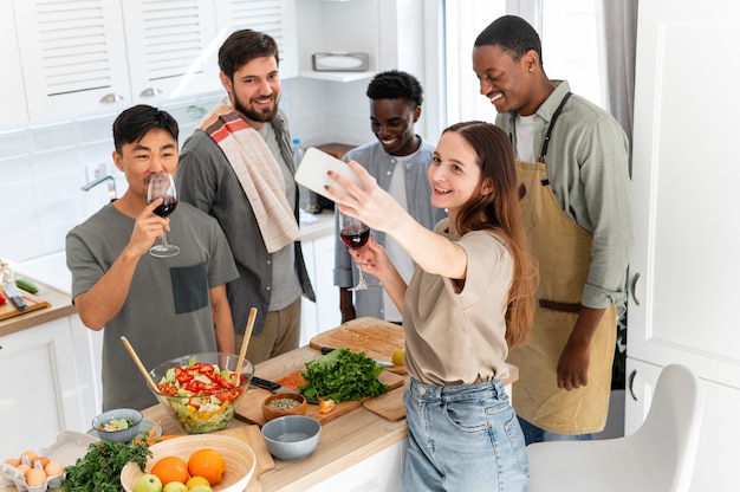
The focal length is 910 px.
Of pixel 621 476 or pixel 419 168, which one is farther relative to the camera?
pixel 419 168

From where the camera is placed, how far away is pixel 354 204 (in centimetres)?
162

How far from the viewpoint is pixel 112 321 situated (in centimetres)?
242

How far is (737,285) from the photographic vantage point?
2527 millimetres

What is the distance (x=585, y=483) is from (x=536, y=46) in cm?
120

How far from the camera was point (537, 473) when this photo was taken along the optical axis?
2.21 m

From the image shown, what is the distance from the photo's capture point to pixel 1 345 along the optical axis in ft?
10.1

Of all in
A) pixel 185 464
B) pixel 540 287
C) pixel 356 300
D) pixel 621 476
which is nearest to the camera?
pixel 185 464

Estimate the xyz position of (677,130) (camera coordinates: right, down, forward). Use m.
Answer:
(0.87, -0.33, 2.58)

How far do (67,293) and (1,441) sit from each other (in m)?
0.56

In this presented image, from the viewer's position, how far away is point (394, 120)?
3.06 metres

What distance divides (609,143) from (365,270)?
818mm

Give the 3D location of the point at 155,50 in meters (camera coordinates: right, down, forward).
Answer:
(-0.87, -0.79, 3.69)

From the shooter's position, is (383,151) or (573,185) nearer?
(573,185)

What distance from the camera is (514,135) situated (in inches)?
108

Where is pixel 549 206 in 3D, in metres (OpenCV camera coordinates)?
(0.51, -0.11, 2.62)

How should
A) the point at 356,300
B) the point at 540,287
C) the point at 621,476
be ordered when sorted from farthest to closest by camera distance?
1. the point at 356,300
2. the point at 540,287
3. the point at 621,476

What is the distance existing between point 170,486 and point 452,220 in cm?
84

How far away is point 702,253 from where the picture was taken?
259 cm

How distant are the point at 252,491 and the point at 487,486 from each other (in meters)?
0.53

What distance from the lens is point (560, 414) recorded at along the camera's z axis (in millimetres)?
2777

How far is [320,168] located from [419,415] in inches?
27.7

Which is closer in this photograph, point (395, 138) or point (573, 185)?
point (573, 185)
